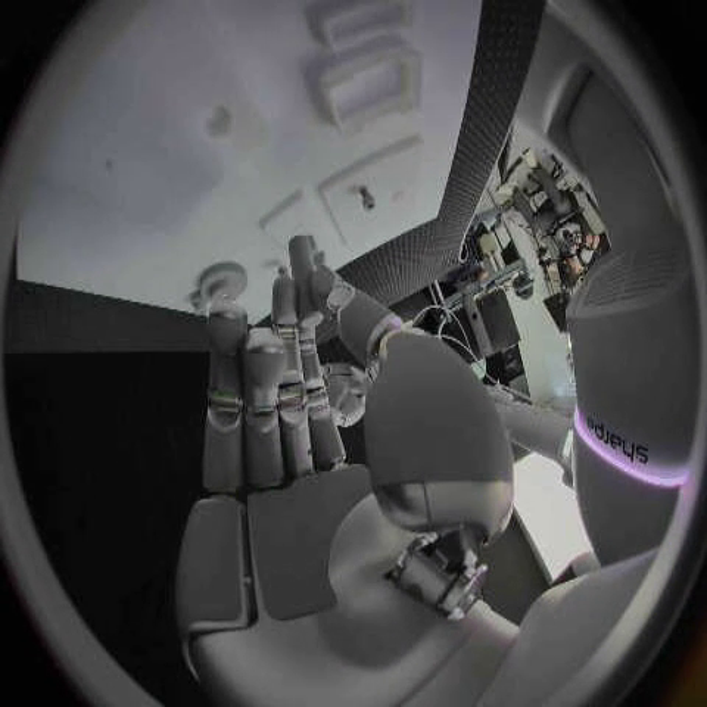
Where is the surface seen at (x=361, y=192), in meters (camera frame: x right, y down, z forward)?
(0.014, -0.136, 0.183)

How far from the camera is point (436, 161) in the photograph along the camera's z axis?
174 millimetres

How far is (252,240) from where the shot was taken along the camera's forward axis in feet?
0.60

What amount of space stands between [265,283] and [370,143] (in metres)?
0.20

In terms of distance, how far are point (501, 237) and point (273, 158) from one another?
348.3 centimetres

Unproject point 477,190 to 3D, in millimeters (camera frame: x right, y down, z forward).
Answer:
(222, -222, 252)

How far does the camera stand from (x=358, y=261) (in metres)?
0.34

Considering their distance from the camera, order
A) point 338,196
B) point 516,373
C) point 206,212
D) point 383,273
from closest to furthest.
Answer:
point 206,212 < point 338,196 < point 383,273 < point 516,373

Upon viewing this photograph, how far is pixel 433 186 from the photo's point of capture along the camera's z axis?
0.21 meters

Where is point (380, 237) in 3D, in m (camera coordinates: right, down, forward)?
(0.051, -0.145, 0.291)

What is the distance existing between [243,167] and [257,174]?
13 millimetres

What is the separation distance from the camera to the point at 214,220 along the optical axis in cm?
13.6

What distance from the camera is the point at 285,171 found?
0.13 metres

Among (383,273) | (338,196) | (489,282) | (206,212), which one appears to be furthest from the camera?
(489,282)

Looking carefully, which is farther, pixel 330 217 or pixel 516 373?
pixel 516 373

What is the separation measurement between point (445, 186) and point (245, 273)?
0.28 metres

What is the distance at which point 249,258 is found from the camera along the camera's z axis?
0.21 metres

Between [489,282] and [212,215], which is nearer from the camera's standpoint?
[212,215]

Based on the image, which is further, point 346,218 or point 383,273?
point 383,273

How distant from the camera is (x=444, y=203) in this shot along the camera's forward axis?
0.870 feet

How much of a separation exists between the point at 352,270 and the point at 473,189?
0.25 meters

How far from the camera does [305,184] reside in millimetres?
155

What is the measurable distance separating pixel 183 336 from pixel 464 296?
1.40 m
